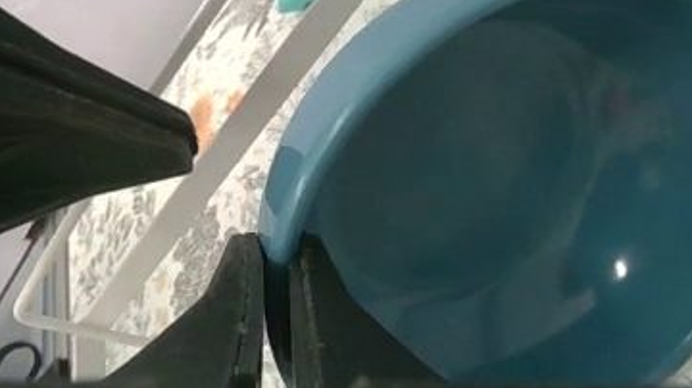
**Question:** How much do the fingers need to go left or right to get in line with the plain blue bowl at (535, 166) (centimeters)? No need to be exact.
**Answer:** 6 centimeters to the right

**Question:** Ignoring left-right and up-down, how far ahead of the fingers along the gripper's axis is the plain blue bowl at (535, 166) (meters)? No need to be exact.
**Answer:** 0.03 meters

